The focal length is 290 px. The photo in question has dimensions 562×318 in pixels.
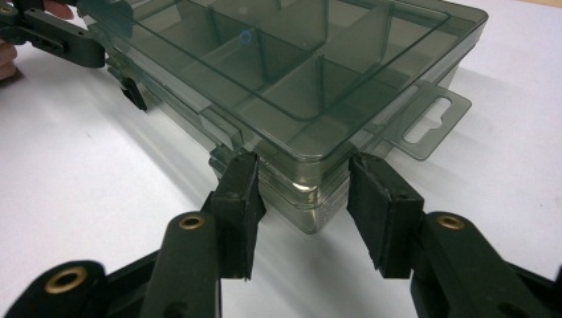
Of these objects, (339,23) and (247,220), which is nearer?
(247,220)

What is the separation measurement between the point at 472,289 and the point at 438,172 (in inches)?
4.17

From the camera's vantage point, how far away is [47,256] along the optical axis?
141 mm

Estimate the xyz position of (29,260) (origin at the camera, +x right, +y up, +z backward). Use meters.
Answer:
(-0.123, -0.050, -0.140)

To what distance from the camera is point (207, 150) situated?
6.64 inches

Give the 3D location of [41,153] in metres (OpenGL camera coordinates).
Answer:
(-0.155, 0.004, -0.186)

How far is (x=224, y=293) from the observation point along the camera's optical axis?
120 millimetres

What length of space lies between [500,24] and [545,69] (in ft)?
0.183

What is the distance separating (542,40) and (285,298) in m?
0.234

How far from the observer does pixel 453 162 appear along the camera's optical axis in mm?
145

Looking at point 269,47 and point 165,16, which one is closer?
point 269,47

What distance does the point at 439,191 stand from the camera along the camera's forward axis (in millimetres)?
137

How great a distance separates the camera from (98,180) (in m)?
0.166

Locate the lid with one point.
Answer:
(285, 60)

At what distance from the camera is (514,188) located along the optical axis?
5.22 inches

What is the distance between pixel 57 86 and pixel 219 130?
219 millimetres

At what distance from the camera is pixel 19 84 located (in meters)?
0.241

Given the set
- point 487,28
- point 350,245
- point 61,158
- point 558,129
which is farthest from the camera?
point 487,28
